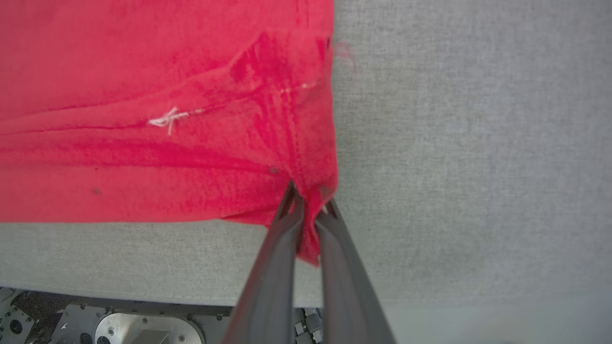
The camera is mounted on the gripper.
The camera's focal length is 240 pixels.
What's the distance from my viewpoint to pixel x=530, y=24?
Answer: Maybe 4.8 inches.
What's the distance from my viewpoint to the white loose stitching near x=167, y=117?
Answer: Maybe 4.7 inches.
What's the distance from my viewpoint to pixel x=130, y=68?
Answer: Maybe 4.8 inches.
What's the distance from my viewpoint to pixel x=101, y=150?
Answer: Maybe 4.9 inches.
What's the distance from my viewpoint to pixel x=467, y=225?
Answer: Maybe 5.2 inches.
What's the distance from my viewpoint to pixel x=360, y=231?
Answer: Maybe 5.3 inches.
